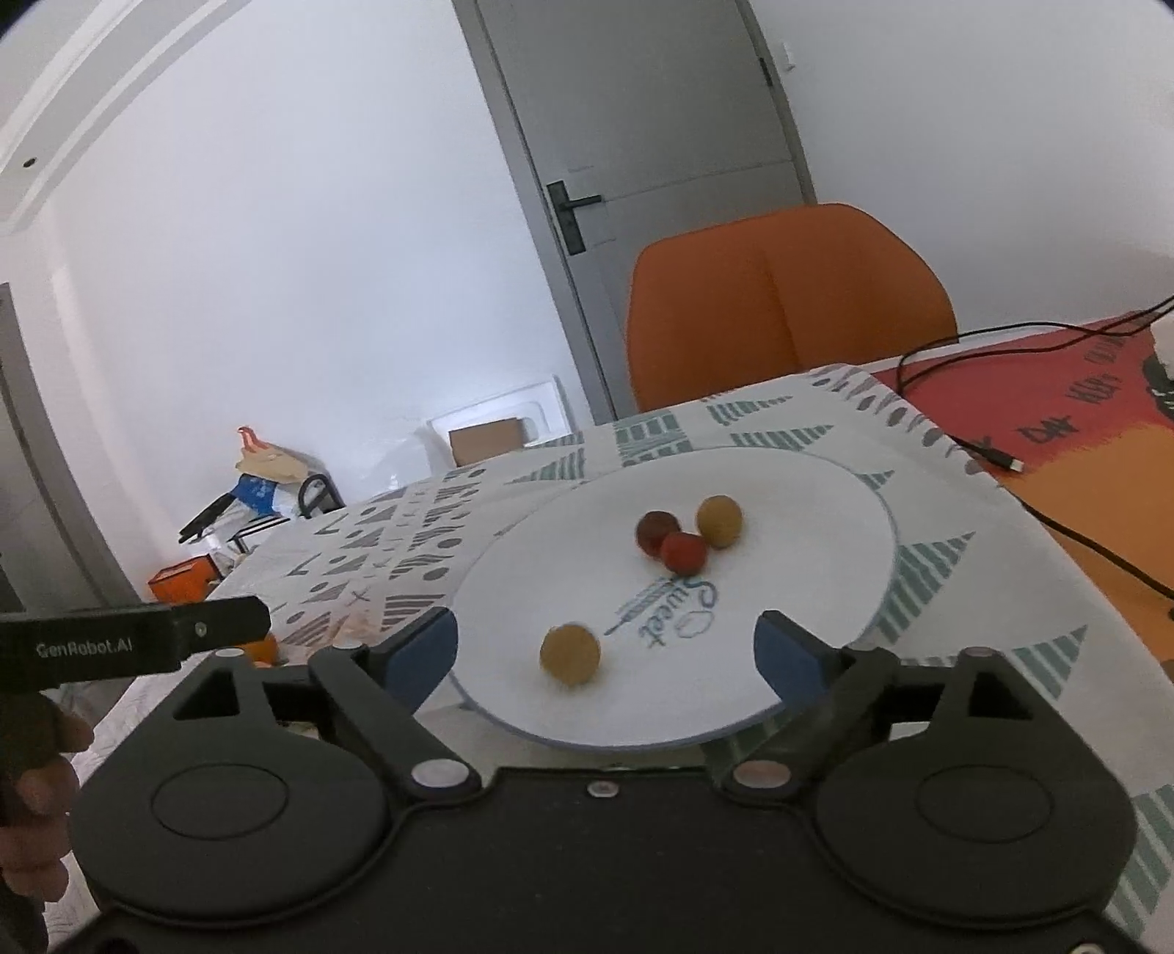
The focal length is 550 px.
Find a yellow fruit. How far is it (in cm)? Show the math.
Location: (720, 519)
Opposite edges: (703, 501), (737, 540)
Apparent size = √((737 − 703)² + (540 − 501)²) = 52 px
True size ≈ 2.7 cm
Depth = focal length × true size / apparent size = 550 × 2.7 / 52 = 28.6 cm
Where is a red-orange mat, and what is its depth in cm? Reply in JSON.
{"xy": [1065, 441], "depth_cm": 26.8}
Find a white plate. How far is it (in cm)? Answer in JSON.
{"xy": [808, 507], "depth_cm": 25.6}
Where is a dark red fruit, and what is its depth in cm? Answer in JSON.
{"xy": [655, 530], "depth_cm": 28.8}
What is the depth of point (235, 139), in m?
1.31
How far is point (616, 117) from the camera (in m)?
1.36
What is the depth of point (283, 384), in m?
1.70
